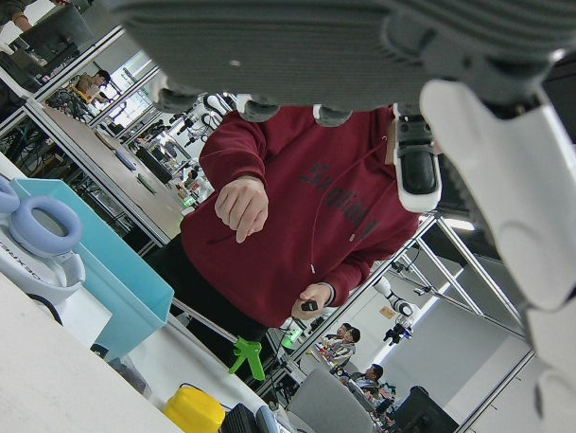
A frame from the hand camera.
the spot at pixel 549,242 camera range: 74 millimetres
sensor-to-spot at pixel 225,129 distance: 1074 millimetres
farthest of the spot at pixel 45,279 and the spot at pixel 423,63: The spot at pixel 45,279
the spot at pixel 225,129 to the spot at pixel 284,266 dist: 426 millimetres
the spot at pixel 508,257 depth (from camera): 82 millimetres
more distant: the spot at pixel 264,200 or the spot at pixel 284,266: The spot at pixel 284,266
